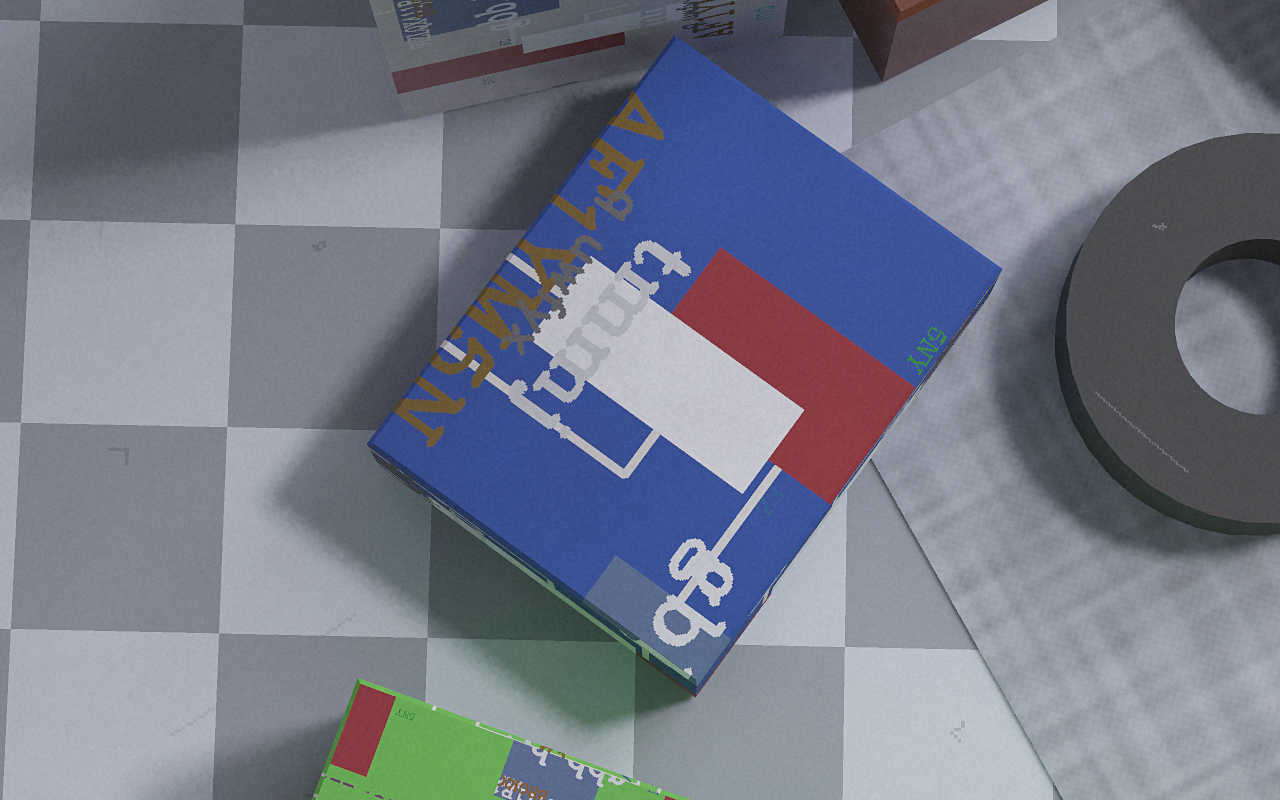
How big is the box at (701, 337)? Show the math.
True size ≈ 9.3 cm
Opposite edges: (528, 574), (837, 152)
Size in pixels = √((837 - 528)² + (574 - 152)²) = 523 px
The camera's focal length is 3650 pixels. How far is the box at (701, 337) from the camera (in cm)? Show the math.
Depth = focal length · true size / size in pixels = 3650 · 9.3 / 523 = 64.9 cm
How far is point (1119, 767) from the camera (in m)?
0.660
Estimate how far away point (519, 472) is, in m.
0.639
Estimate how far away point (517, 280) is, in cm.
64.4
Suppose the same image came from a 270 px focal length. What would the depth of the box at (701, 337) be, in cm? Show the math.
Depth = focal length · true size / size in pixels = 270 · 9.3 / 523 = 4.8 cm
